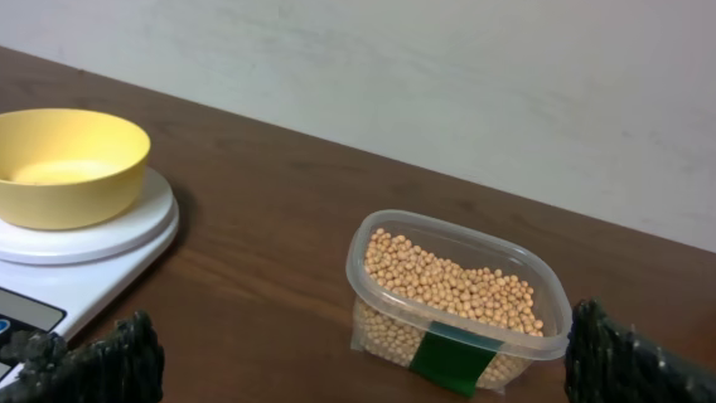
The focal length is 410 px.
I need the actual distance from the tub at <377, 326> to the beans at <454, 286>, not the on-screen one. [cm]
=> Roughly 6.7 centimeters.
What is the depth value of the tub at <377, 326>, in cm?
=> Roughly 27.6 centimeters.
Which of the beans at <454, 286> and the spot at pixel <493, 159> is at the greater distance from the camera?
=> The spot at pixel <493, 159>.
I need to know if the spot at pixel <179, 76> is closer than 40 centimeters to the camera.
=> No.
